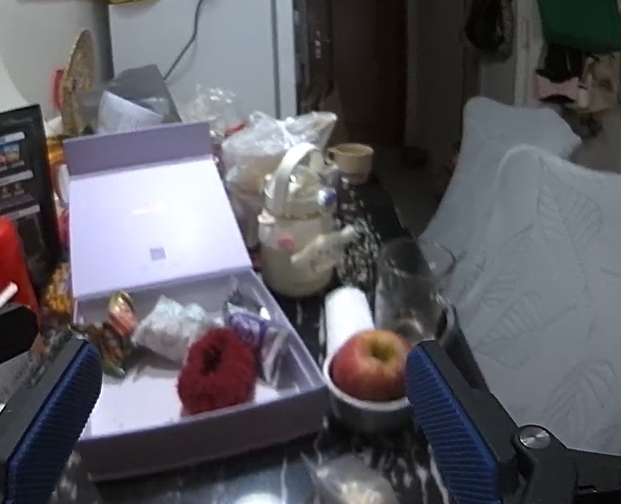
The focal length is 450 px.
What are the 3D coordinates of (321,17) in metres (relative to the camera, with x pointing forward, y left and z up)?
(3.558, -0.142, 2.042)

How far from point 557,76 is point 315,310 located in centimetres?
178.6

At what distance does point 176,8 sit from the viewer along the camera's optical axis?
1022 millimetres

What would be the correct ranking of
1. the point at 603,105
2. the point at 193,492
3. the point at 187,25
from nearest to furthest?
the point at 193,492 < the point at 187,25 < the point at 603,105

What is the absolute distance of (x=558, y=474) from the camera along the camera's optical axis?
7.0cm

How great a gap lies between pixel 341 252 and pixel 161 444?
33.2cm

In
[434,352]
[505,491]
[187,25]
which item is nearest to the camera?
[505,491]

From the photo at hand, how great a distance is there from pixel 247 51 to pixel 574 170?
34.73 inches

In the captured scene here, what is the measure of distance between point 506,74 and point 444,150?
143.8 centimetres

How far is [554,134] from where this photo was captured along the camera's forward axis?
30.92 inches

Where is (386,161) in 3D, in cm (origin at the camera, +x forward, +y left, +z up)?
(376.7, -66.0, 77.0)

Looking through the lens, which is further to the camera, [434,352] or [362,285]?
[362,285]

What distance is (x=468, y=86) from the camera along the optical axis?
2.916 metres

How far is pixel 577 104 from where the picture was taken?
5.493 feet

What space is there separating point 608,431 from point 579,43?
70.74 inches

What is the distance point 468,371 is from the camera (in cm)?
47.2

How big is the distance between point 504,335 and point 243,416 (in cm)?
37.7

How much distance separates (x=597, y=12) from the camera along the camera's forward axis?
1.447 metres

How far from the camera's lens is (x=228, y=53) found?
1096 mm

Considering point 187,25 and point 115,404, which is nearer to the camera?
point 115,404

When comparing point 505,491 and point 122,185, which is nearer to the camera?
point 505,491

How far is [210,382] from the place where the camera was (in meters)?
0.389

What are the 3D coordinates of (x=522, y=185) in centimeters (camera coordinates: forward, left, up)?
(58.2, -30.3, 8.8)
